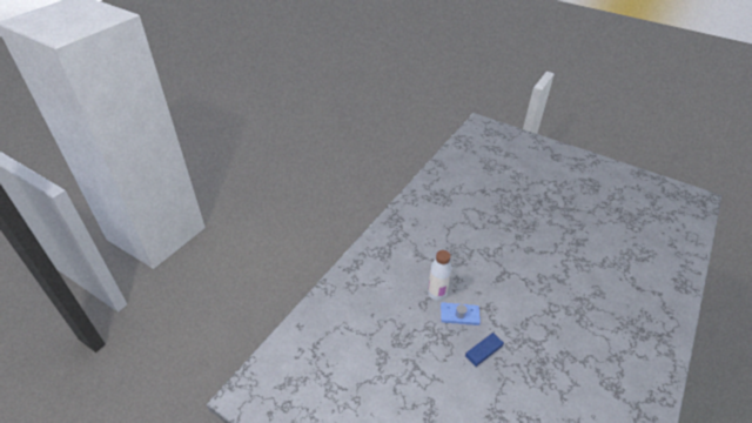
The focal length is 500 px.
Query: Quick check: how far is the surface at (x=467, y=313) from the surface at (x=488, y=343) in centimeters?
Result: 8.4
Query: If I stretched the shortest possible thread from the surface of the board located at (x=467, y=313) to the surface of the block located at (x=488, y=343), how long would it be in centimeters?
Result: 3.3
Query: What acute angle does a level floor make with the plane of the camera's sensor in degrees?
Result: 46
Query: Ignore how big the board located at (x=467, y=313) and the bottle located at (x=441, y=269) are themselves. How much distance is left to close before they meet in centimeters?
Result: 1.3
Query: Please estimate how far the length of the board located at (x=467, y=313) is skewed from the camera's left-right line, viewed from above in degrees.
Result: 5
